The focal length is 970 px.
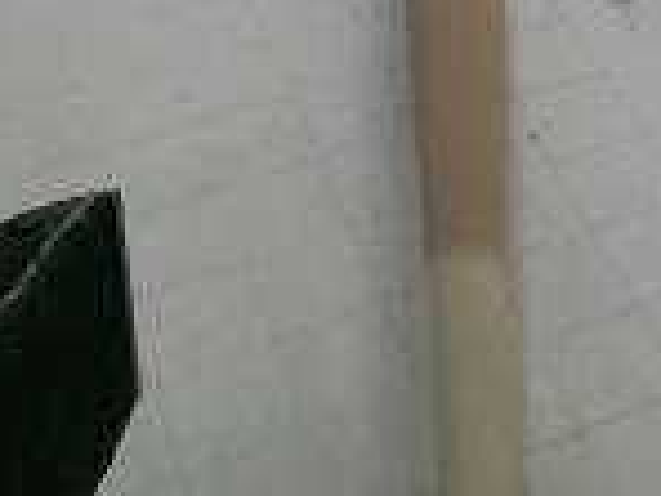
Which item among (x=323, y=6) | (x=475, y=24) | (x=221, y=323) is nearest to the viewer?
(x=221, y=323)

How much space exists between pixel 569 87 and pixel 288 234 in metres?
0.08

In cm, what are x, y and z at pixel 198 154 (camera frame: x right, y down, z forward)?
(-2.9, -2.1, 22.0)

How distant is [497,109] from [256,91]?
5.7cm

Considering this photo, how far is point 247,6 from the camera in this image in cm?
24.6

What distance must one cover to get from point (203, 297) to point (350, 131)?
5.2cm

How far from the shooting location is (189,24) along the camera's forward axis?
0.24 metres

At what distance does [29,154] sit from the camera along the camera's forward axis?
0.22m

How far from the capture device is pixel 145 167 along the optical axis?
21.9 cm

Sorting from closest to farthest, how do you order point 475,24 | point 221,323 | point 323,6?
point 221,323 → point 475,24 → point 323,6

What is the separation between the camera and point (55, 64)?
238 mm

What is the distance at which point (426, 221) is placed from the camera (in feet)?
0.67

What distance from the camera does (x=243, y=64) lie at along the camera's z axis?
235 mm

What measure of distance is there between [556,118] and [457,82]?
26mm

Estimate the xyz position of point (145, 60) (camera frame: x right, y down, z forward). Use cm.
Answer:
(-4.4, -4.6, 23.7)

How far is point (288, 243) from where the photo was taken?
0.677ft

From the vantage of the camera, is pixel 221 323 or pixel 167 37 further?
pixel 167 37

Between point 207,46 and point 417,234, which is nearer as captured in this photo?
point 417,234

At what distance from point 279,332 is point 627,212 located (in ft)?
0.26

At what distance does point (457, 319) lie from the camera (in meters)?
0.19

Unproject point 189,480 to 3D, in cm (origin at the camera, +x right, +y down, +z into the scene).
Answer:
(-2.5, 4.2, 18.0)

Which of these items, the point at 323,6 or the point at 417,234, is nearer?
the point at 417,234

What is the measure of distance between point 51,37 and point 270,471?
0.414ft
